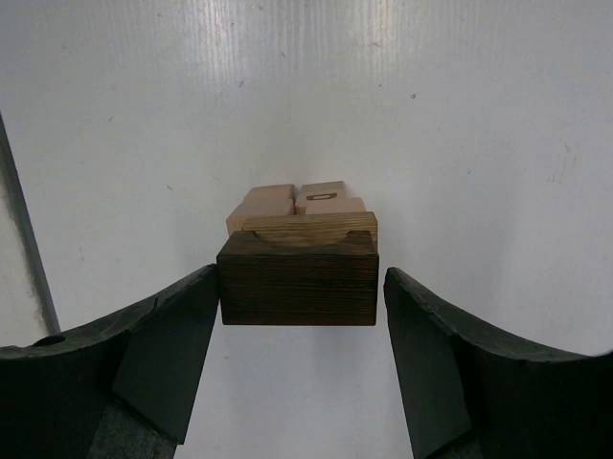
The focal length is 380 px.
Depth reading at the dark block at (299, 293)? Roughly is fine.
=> about 139 mm
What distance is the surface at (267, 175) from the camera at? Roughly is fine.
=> about 262 mm
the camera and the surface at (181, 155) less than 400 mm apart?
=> yes
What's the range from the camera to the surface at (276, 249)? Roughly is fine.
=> about 140 mm
